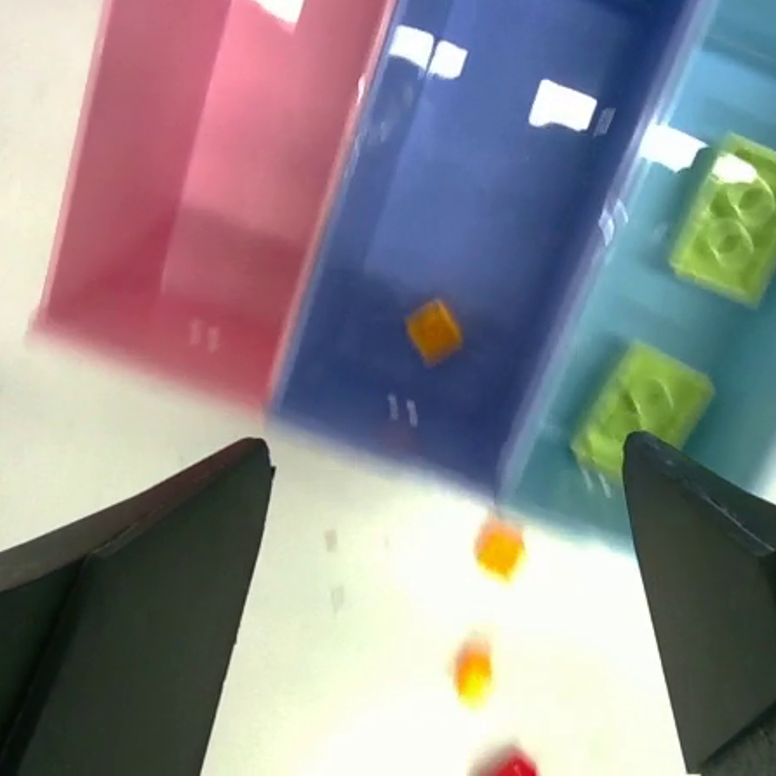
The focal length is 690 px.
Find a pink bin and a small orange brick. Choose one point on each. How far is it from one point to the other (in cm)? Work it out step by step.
Pink bin: at (235, 49), depth ≈ 24.5 cm
Small orange brick: at (434, 327), depth ≈ 25.7 cm
Offset across the image ≈ 12.2 cm
Depth offset = 25.7 − 24.5 = 1.2 cm
Straight-line distance = √(offset across the image² + depth offset²) = √(12.2² + 1.2²) = 12.3 cm
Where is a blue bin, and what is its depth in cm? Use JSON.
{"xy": [529, 63], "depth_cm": 24.2}
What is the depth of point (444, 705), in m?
0.311
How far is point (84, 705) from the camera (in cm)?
7.8
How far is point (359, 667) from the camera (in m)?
0.308
